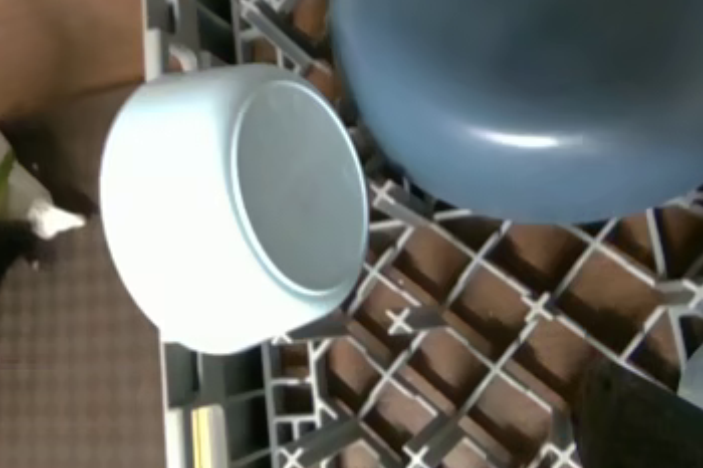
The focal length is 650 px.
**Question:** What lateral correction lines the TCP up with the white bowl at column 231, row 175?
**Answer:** 8 mm left

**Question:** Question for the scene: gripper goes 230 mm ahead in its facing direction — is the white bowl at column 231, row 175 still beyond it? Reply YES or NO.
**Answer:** NO

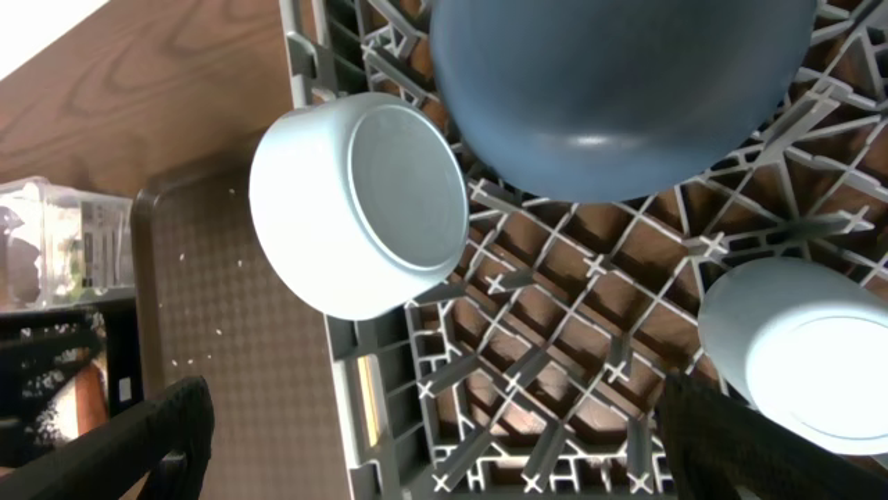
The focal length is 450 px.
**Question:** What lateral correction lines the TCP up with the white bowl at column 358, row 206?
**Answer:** 33 mm left

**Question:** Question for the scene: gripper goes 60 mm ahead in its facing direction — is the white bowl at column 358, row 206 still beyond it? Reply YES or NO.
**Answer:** YES

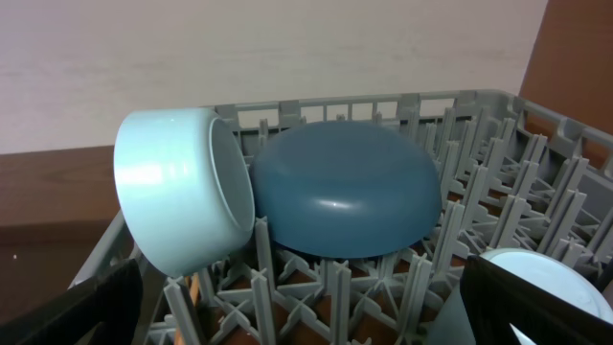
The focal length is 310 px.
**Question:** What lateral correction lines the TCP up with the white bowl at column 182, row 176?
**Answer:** 65 mm left

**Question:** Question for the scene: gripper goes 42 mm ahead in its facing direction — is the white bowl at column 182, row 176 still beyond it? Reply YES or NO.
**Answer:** YES

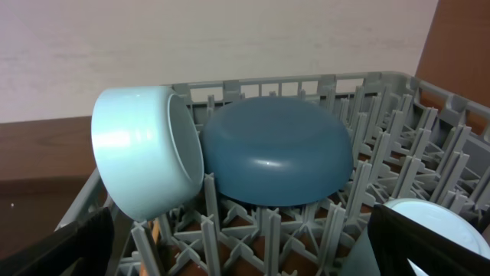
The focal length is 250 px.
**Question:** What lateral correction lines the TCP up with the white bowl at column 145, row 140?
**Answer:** 65 mm left

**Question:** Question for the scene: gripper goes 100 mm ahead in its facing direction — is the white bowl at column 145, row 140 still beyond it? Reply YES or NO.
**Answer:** NO

